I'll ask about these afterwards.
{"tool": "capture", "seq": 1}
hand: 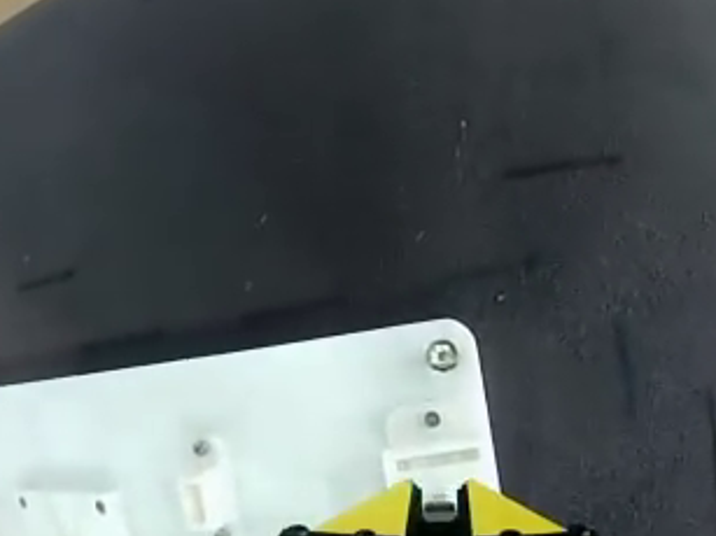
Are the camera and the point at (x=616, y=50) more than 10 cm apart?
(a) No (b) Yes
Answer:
(b) Yes
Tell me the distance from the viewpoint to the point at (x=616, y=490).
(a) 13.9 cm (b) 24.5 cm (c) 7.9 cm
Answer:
(a) 13.9 cm
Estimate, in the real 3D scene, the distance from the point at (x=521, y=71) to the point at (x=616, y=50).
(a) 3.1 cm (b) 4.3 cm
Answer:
(b) 4.3 cm
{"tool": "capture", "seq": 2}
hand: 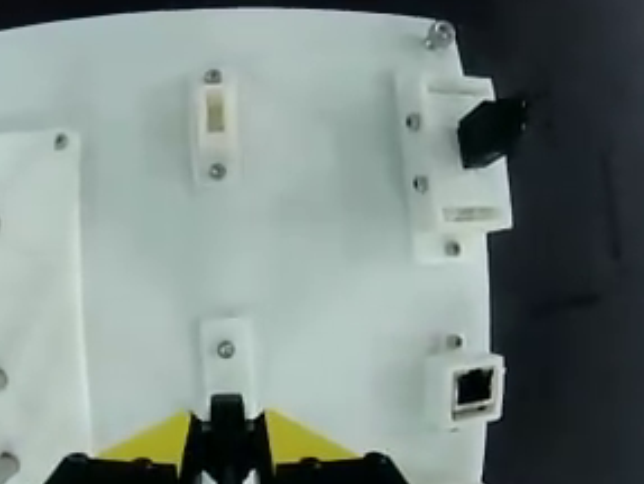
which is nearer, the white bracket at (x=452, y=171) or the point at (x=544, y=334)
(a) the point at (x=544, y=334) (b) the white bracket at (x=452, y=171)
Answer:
(b) the white bracket at (x=452, y=171)
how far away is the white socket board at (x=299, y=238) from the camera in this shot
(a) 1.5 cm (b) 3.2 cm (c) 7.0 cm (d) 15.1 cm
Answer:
(d) 15.1 cm
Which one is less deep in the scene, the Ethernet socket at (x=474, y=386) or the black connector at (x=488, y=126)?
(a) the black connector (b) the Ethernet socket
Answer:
(a) the black connector
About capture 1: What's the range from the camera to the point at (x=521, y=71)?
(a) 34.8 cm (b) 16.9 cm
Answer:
(b) 16.9 cm
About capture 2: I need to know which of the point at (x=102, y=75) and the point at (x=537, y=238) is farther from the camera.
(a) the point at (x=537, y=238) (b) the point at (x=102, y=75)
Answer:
(a) the point at (x=537, y=238)
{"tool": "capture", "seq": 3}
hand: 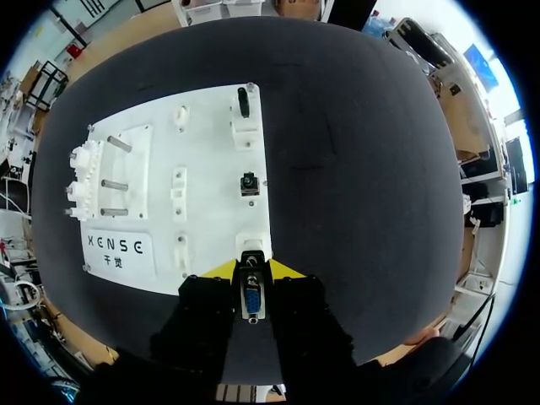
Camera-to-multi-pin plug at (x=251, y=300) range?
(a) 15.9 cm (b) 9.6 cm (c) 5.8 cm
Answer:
(b) 9.6 cm
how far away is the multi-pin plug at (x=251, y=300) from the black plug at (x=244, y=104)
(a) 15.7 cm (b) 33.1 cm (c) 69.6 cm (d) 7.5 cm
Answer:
(a) 15.7 cm
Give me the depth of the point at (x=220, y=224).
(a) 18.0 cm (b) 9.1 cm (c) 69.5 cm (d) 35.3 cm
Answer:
(a) 18.0 cm
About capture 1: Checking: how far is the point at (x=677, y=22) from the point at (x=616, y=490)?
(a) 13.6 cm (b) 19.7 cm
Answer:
(b) 19.7 cm
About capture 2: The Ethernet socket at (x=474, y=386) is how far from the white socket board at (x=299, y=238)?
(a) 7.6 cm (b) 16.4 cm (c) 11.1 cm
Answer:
(a) 7.6 cm
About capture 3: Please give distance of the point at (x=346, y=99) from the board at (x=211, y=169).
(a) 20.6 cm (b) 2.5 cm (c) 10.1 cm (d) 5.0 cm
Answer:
(a) 20.6 cm
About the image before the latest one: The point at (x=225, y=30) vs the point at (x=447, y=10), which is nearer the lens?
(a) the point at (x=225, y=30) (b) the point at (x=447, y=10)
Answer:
(a) the point at (x=225, y=30)
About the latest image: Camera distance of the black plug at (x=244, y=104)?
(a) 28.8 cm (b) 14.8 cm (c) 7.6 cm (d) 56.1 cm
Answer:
(b) 14.8 cm
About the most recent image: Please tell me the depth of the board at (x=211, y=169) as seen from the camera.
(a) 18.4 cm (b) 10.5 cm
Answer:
(a) 18.4 cm
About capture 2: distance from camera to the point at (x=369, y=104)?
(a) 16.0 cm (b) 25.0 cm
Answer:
(a) 16.0 cm
